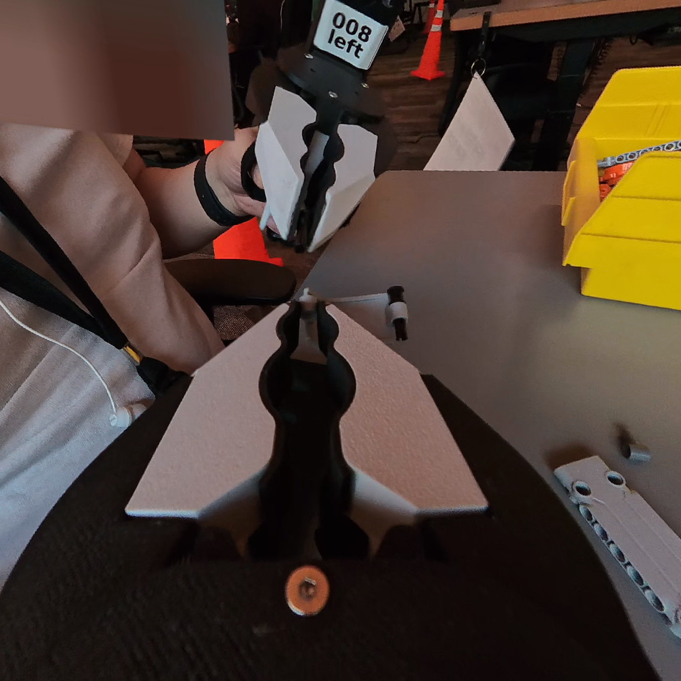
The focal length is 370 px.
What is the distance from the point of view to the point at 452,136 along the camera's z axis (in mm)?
1362

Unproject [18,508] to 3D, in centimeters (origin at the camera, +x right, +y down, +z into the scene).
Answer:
(-16.6, 8.6, 17.9)

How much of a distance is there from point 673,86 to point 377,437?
17.12 inches

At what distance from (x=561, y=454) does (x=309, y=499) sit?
12.7cm

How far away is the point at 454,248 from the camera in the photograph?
1.112 feet

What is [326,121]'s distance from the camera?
0.720 feet

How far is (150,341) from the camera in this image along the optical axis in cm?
25.0

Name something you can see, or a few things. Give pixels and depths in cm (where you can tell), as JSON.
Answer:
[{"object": "thin light grey beam", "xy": [355, 301]}, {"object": "black pin", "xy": [400, 328], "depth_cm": 17.1}]

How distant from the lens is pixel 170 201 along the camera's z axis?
1.112ft

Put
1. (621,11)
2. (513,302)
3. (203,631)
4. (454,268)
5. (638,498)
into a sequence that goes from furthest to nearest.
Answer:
1. (621,11)
2. (454,268)
3. (513,302)
4. (638,498)
5. (203,631)

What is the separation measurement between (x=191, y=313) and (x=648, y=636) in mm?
321

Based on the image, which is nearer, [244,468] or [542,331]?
[244,468]

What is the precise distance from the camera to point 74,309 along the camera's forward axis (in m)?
0.195

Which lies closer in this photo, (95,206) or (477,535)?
(477,535)

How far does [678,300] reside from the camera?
0.255 meters

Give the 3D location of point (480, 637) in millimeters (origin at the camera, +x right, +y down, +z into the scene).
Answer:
(17, 37, 48)

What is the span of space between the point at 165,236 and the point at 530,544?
1.307ft

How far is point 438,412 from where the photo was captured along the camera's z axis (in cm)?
8.6
